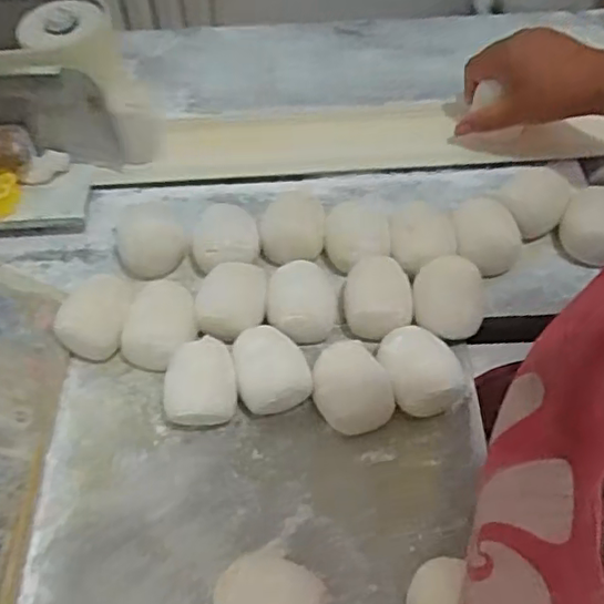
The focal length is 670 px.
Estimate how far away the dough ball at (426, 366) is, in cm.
48.2
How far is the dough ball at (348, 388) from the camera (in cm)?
47.5
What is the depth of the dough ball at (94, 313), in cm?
50.3
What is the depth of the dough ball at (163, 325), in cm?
50.4
